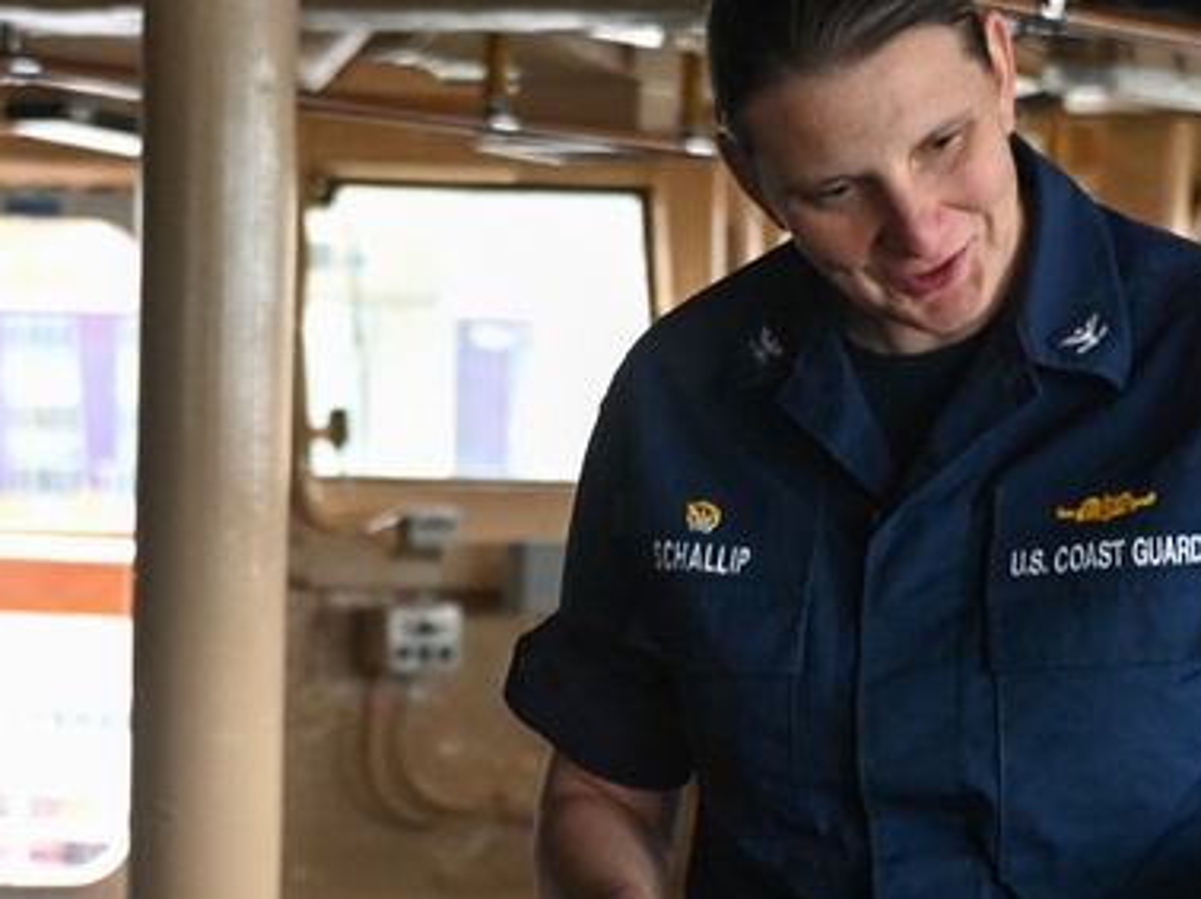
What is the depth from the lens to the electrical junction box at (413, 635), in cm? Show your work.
Edge pixels: (359, 641), (465, 641)
Actual span across the view ≈ 30.2 cm
Apparent span = 465 - 359 = 106 px
Focal length ≈ 3690 px
Distance = focal length * actual span / apparent span = 3690 * 30.2 / 106 = 1051.3 cm
